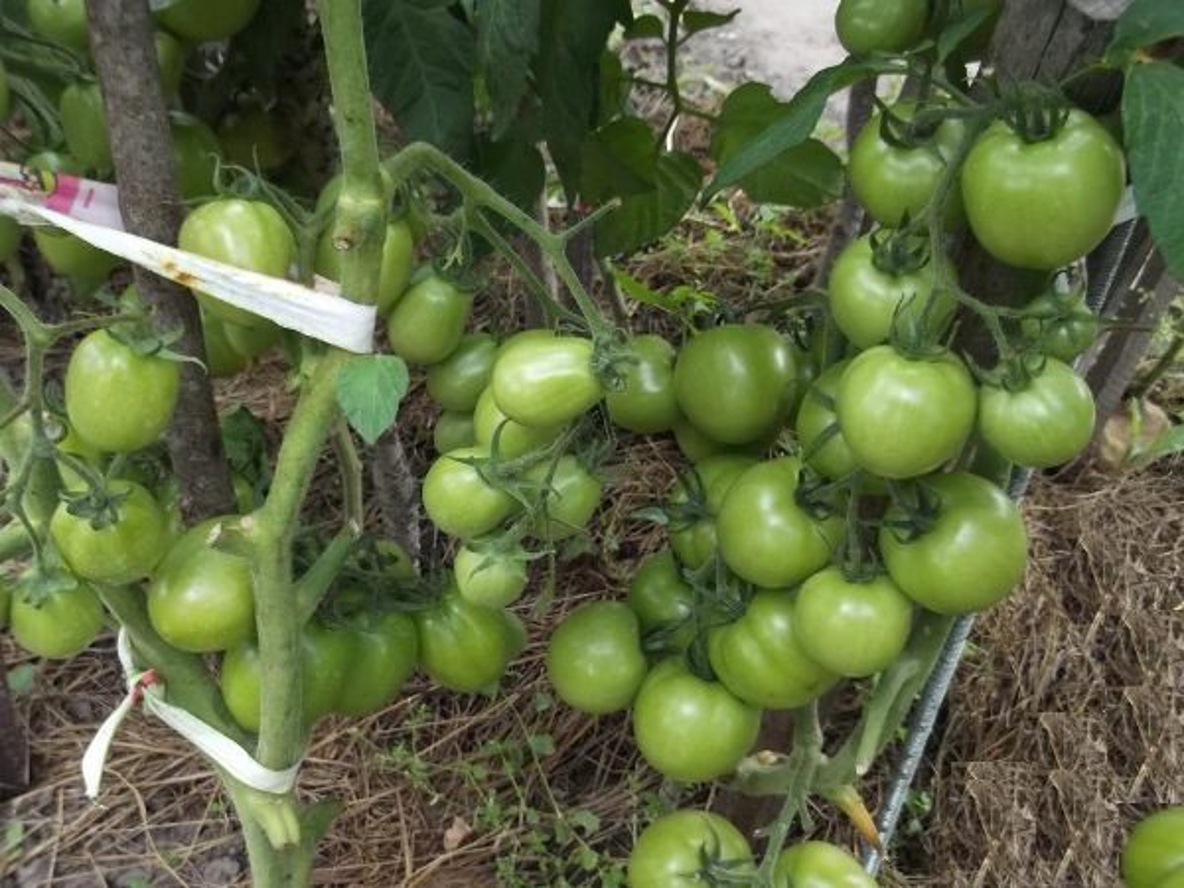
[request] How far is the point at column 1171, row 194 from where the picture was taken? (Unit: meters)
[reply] That's 0.709 m.
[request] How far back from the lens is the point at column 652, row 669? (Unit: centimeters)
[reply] About 95.2 cm from the camera.
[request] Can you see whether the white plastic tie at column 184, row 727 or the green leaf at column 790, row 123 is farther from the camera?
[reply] That would be the white plastic tie.
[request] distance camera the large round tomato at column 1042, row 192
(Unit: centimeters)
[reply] 72.1 cm from the camera.
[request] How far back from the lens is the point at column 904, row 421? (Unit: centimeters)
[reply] Looks like 74.0 cm.
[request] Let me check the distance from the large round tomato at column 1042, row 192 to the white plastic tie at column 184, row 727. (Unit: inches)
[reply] I'd say 19.2 in.
